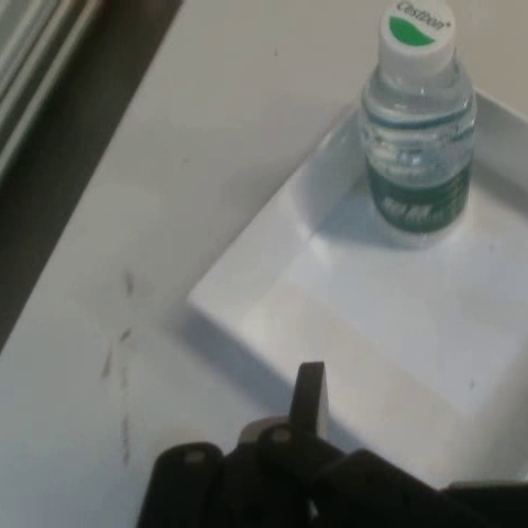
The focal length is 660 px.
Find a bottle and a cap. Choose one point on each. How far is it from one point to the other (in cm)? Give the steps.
Bottle: pixel (418, 98), depth ≈ 30.8 cm
Cap: pixel (418, 28), depth ≈ 28.6 cm
Difference in the image plane ≈ 2.4 cm
Depth difference = 30.8 − 28.6 = 2.2 cm
Total distance = √(difference in the image plane² + depth difference²) = √(2.4² + 2.2²) = 3.3 cm
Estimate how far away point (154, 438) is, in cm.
40.8
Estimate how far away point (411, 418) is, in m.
0.40
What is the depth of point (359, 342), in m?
0.42
